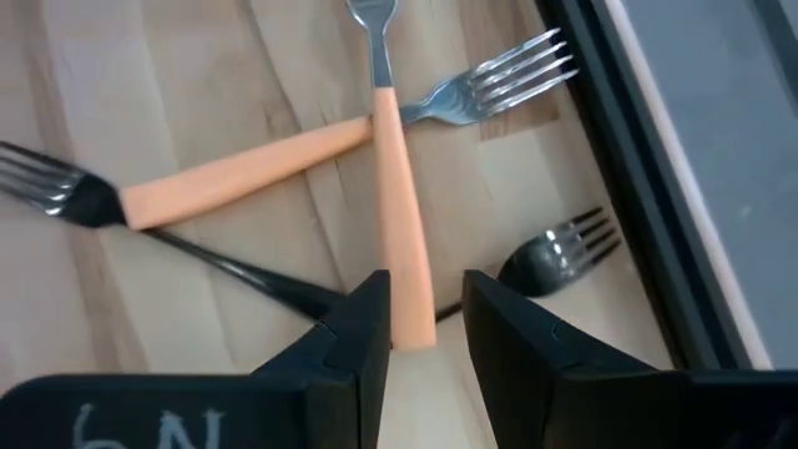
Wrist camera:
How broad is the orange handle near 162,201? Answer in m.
approx. 0.018m
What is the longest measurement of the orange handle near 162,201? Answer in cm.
approx. 10.9cm
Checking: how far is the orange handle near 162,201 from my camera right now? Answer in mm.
approx. 172mm
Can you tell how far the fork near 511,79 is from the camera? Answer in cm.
approx. 19.2cm
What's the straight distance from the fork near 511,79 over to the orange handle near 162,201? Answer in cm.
approx. 16.6cm
